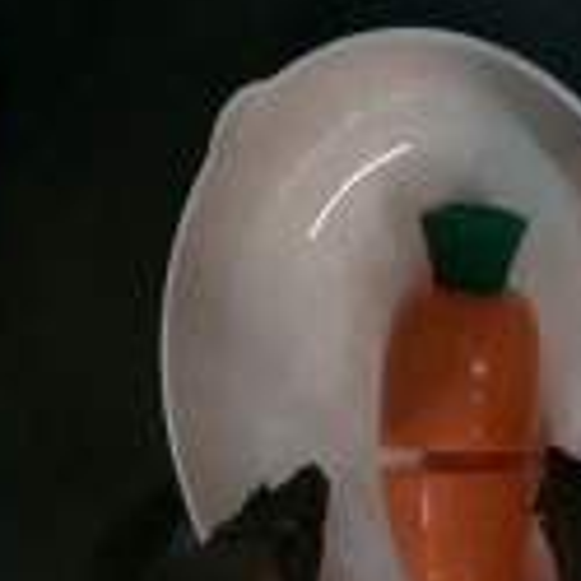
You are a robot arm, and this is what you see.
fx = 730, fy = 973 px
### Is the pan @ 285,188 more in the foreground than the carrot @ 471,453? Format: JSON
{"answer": false}

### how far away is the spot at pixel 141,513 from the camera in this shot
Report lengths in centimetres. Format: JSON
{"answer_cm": 22.7}

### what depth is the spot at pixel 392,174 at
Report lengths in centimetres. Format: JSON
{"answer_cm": 17.1}

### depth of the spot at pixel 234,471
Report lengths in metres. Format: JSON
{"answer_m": 0.190}

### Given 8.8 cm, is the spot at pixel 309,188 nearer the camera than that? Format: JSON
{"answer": false}

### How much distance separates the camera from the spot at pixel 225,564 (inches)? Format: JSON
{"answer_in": 4.0}

